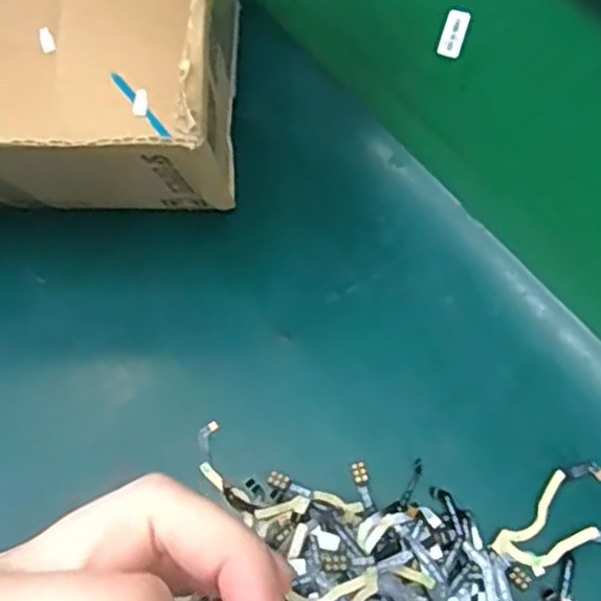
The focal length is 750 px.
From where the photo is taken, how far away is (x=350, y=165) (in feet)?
1.06

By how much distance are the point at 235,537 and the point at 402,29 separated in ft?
0.96

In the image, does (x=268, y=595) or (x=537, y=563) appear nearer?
(x=268, y=595)

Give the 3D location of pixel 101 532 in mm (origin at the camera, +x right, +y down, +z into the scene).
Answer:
(-46, 54, 175)

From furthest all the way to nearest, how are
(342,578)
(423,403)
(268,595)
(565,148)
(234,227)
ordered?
(565,148)
(234,227)
(423,403)
(342,578)
(268,595)

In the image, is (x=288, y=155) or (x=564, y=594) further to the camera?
(x=288, y=155)

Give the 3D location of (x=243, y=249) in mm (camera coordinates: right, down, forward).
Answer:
(-24, -21, 314)

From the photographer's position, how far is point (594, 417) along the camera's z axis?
0.903ft

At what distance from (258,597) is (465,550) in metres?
0.11

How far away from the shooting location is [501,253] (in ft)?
0.99

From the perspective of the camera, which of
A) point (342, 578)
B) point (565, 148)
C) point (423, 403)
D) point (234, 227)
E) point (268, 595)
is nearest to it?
point (268, 595)

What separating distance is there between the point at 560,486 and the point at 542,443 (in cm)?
1.6

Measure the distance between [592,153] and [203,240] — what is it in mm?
201

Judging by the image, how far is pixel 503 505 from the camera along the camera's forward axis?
0.26 metres

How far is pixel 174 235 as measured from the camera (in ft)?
1.04

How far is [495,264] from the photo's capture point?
0.30 m

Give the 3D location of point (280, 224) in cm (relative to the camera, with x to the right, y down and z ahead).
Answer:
(-0.9, -3.2, 31.6)

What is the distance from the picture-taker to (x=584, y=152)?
0.37 m

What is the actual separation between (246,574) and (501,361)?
0.15m

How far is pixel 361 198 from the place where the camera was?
317 mm

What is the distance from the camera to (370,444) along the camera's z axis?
0.903 feet

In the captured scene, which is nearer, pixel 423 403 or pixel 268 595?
pixel 268 595
